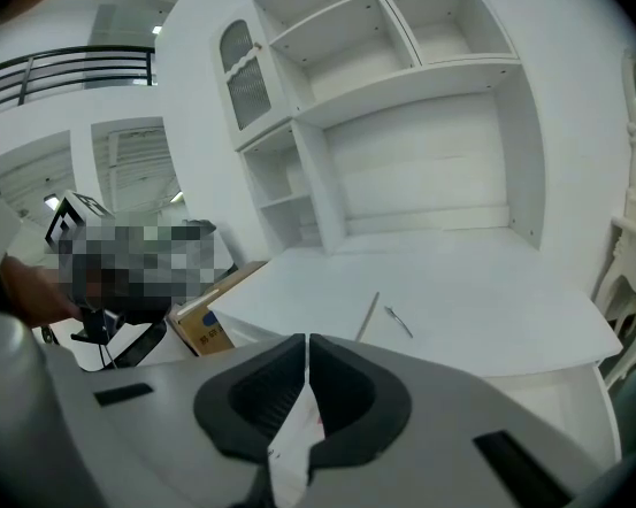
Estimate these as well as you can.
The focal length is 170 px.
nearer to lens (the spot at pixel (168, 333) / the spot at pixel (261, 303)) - the spot at pixel (261, 303)
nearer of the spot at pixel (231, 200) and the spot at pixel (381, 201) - the spot at pixel (381, 201)
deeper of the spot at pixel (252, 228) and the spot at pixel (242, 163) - the spot at pixel (252, 228)
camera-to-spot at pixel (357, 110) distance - 0.520 metres
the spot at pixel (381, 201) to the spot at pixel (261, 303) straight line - 0.612 metres
